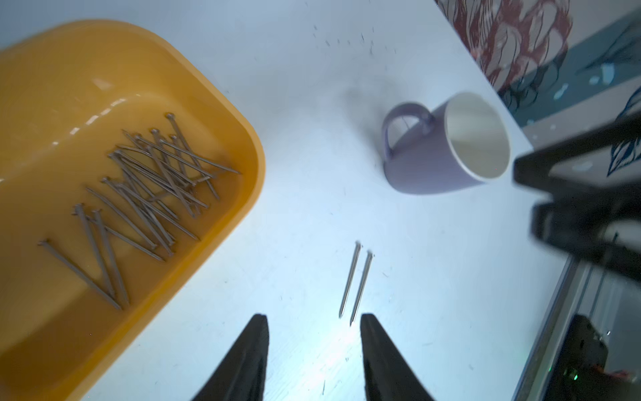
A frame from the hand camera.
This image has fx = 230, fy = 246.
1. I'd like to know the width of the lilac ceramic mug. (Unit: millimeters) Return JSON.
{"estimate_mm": 73}
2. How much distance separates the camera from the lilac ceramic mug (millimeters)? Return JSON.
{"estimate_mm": 186}
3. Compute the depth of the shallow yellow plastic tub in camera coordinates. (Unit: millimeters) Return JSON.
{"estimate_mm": 173}
